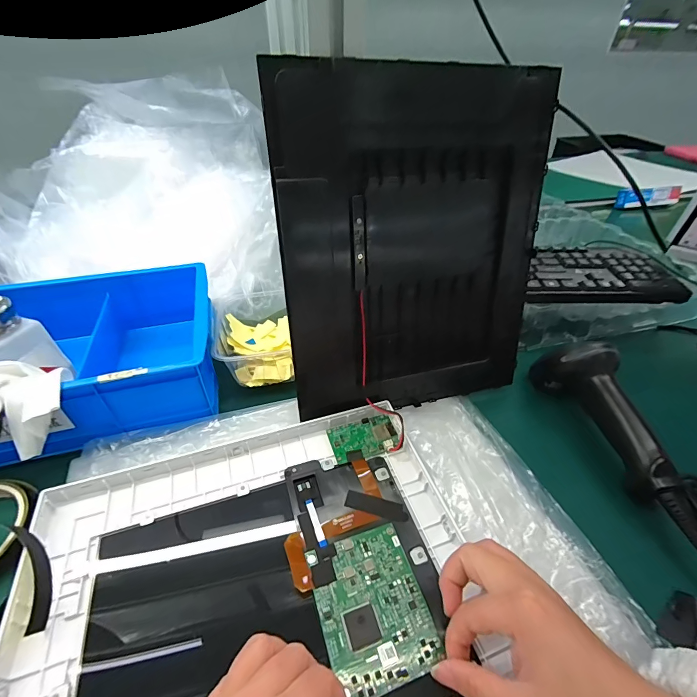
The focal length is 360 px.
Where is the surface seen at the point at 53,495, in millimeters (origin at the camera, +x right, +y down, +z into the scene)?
(-239, 119, 296)

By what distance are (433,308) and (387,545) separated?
209 mm

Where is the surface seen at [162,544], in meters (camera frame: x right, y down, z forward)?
(-0.399, 0.421, 0.785)

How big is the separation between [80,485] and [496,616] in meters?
0.324

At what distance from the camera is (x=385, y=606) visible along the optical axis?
24.4cm

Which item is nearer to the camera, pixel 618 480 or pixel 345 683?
pixel 345 683

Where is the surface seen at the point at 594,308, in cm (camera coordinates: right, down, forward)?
(35.7, -5.8, 52.8)

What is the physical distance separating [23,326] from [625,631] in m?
0.526

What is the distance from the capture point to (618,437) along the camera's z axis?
13.39 inches

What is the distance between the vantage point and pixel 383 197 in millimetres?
292

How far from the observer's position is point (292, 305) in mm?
303

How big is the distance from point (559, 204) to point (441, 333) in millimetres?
564

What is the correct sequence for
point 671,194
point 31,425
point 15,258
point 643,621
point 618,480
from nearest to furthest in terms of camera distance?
point 643,621 → point 31,425 → point 618,480 → point 15,258 → point 671,194

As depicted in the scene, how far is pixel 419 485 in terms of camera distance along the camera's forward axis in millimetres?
317

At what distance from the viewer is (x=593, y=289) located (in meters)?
0.439

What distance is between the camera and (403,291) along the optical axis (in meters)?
0.334

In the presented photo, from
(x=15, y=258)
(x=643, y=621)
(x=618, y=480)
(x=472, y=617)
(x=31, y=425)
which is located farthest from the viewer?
(x=15, y=258)

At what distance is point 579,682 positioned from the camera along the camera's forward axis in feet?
0.551

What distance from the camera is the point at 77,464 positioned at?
0.329 meters

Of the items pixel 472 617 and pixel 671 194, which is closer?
pixel 472 617

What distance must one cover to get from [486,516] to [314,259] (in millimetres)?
250

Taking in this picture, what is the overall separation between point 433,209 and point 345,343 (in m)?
0.137

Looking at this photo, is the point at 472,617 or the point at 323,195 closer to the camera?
the point at 472,617
